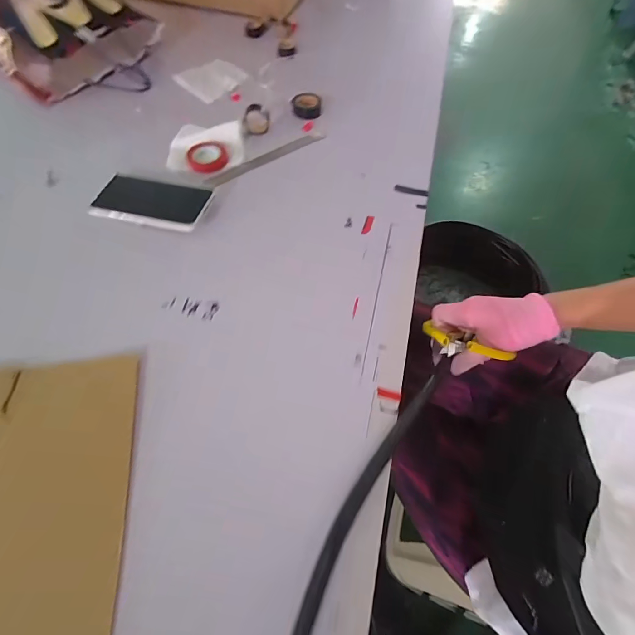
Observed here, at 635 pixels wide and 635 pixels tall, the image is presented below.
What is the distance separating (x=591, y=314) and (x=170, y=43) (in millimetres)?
870

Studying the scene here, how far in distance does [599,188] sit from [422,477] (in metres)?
1.67

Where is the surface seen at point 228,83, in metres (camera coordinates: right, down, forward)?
(-0.163, -0.428, 0.618)

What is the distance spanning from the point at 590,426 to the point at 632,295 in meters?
0.16

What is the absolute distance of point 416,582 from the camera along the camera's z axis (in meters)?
0.64

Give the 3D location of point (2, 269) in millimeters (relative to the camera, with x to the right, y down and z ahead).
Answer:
(-450, -68, 481)

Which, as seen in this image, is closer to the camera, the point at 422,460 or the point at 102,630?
the point at 102,630

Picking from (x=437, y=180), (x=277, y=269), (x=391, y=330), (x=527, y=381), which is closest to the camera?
(x=527, y=381)

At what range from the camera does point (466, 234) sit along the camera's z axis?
3.802ft

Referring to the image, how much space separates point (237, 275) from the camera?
569mm

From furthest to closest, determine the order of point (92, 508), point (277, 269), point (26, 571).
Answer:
point (277, 269)
point (92, 508)
point (26, 571)

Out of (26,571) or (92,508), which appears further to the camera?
(92,508)

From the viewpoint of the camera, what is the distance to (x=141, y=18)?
25.93 inches

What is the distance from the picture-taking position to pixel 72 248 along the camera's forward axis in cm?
51.1

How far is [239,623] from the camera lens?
31.2 cm

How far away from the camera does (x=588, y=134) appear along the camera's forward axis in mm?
1603

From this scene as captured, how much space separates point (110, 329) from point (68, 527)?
27.0 cm

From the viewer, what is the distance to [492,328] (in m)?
0.36

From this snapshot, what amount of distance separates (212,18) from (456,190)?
1140 millimetres

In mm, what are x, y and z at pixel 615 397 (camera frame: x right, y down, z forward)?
(234, 62, 265)

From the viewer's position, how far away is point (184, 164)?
1.657ft

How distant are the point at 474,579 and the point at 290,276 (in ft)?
1.53

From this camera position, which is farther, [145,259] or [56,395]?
[145,259]
